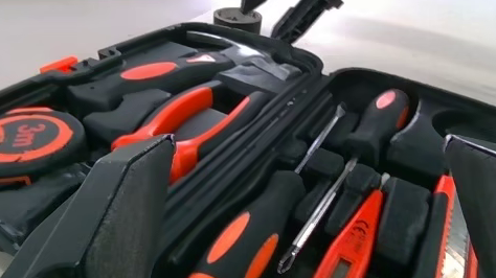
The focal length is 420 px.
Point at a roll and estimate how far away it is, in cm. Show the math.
Location: (238, 20)
Endpoints: (213, 12), (261, 23)
Size in pixels = sqrt((261 - 213)^2 + (23 - 12)^2) = 49 px
Physical size: about 5.2 cm
Depth = focal length * physical size / size in pixels = 420 * 5.2 / 49 = 44.6 cm
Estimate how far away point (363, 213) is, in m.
0.197
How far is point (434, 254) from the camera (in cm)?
18.1
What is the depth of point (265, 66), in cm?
31.9
